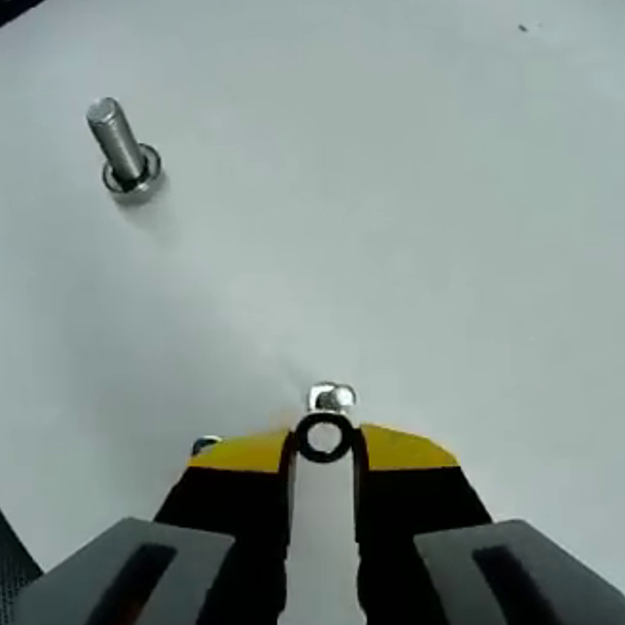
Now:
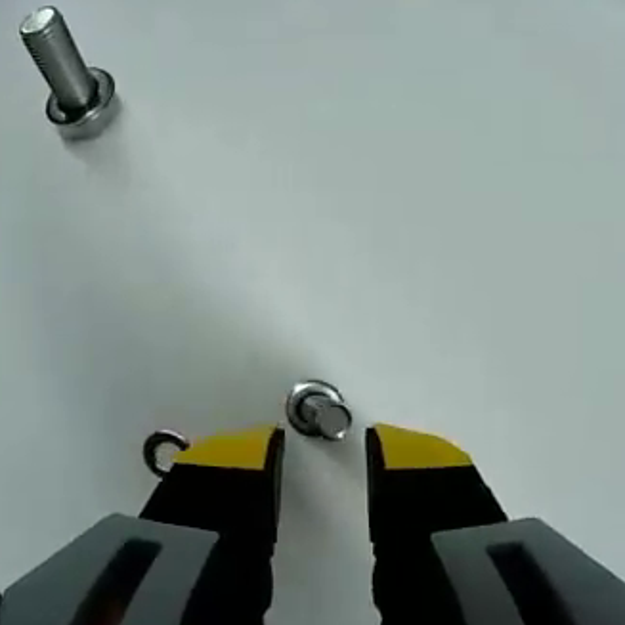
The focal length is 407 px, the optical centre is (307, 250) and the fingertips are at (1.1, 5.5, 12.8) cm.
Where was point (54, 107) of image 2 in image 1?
[109, 176]
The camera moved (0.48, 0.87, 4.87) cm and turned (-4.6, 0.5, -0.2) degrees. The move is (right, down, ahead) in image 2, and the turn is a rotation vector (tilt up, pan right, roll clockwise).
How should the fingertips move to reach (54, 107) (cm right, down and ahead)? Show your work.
Same point in image 1: (109, 176)
Lens distortion: too large to triangulate
Depth by eye ~ 15.9 cm
Right of the camera ~ -12.2 cm
Down from the camera ~ -6.9 cm
Offset = (right, down, depth) - fingertips = (-12.2, -6.9, 15.9) - (1.1, 5.5, 12.8) = (-13.3, -12.4, 3.1) cm
Between the fingers? no
